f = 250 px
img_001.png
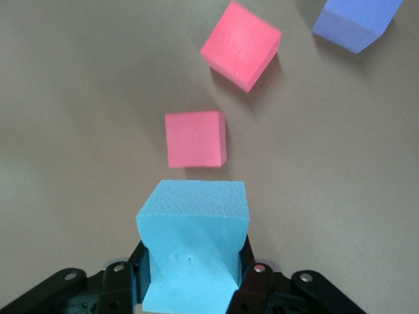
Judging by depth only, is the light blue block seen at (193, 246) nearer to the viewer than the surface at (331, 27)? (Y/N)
Y

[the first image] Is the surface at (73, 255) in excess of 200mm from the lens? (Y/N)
Y

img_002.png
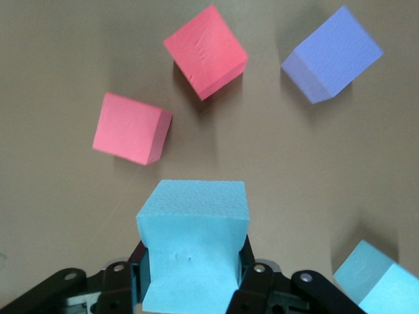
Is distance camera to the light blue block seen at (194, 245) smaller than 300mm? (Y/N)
Y

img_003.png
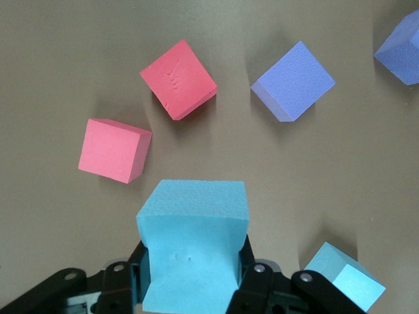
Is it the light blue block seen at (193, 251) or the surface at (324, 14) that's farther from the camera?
the surface at (324, 14)

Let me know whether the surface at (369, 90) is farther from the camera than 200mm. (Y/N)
Y

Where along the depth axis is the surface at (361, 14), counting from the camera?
315mm

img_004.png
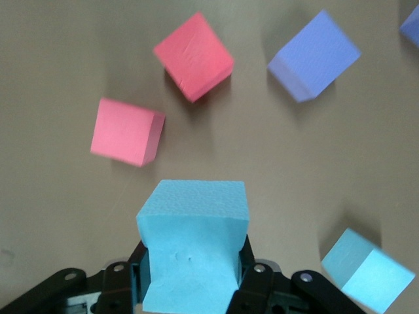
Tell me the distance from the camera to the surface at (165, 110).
325mm

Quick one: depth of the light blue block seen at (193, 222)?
138mm

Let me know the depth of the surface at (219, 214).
139mm

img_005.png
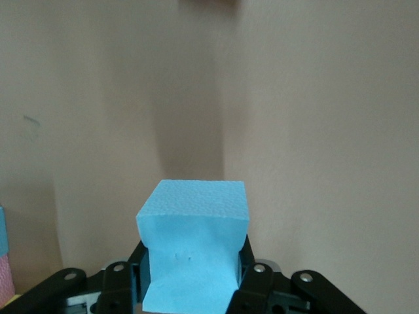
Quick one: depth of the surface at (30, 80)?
271mm

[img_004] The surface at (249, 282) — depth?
103mm

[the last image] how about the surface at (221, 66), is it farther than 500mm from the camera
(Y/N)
N

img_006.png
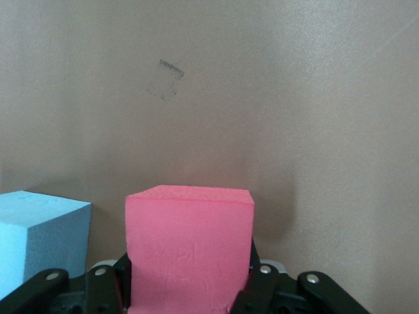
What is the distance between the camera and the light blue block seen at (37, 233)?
139mm

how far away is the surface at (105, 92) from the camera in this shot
185mm

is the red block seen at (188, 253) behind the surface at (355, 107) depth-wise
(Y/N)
N

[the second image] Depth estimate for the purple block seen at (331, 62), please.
239mm

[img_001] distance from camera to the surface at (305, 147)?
314mm

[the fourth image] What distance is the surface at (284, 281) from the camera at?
114mm

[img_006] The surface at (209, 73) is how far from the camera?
172mm

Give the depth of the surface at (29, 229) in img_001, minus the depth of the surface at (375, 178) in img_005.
139mm

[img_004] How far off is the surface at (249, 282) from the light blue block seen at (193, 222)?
46mm

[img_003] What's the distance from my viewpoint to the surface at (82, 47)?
322mm

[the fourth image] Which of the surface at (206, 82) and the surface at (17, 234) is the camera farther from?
the surface at (17, 234)

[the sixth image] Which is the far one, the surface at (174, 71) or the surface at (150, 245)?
the surface at (174, 71)

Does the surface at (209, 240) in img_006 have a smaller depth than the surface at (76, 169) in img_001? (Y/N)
Y

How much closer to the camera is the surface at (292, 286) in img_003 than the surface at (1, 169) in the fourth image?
236mm

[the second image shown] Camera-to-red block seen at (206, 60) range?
245mm

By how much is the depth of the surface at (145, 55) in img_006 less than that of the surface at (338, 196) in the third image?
171mm

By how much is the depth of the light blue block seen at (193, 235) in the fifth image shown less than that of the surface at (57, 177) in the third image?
214mm

